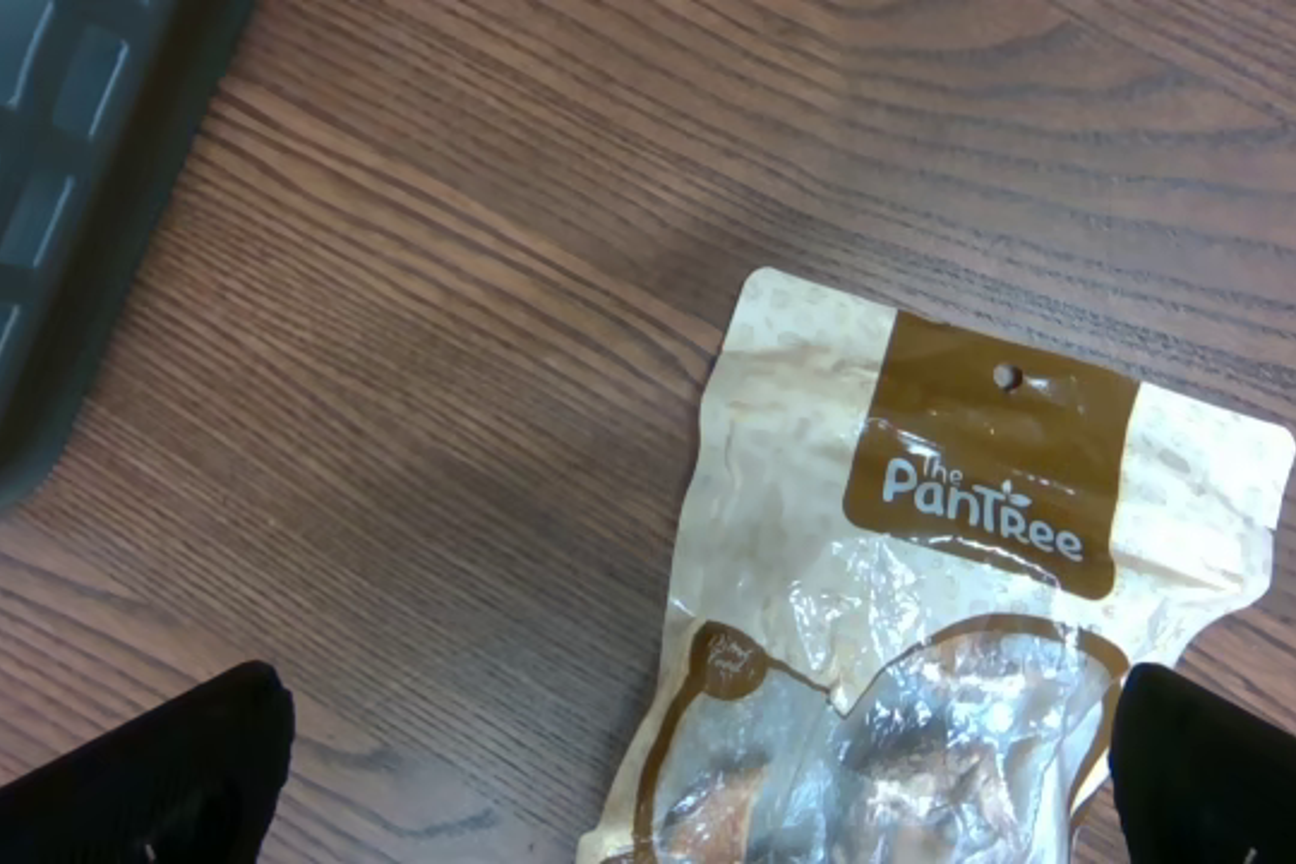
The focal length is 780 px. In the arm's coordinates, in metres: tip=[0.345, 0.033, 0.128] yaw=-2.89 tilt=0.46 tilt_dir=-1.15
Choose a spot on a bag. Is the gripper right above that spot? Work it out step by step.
Bag: pixel (973, 598)
Where the gripper would land: (721, 556)
Gap right in the image ≈ 0.064 m
Gap up in the image ≈ -0.007 m
Image right, in the arm's axes = (cos(yaw), sin(yaw)) = (cos(-2.89), sin(-2.89)) = (-0.969, -0.249)
Image up, in the arm's axes = (-sin(yaw), cos(yaw)) = (0.249, -0.969)
Move = gap right * image right + gap up * image up = 0.064 * (-0.969, -0.249) + (-0.007) * (0.249, -0.969) = (-0.064, -0.009) m
Goal = tip + move = (0.345, 0.033) + (-0.064, -0.009) = (0.281, 0.024) m
Distance to move = sqrt((-0.064)^2 + (-0.009)^2) = 0.065 m
Lined up (within 0.02 m)? 0.065 >= 0.02, so no
